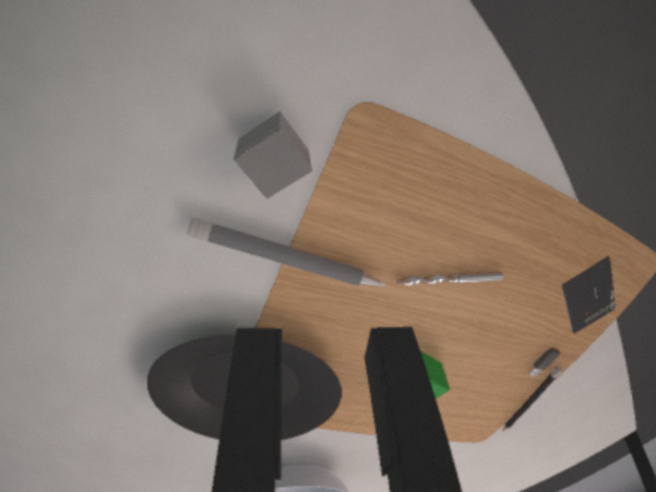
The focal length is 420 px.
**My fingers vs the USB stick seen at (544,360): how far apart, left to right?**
right: 0.259 m

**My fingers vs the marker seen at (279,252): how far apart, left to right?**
left: 0.011 m

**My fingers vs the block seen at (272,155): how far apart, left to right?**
left: 0.015 m

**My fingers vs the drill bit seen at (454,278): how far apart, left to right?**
right: 0.119 m

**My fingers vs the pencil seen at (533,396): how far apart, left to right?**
right: 0.284 m

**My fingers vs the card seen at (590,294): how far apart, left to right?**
right: 0.277 m

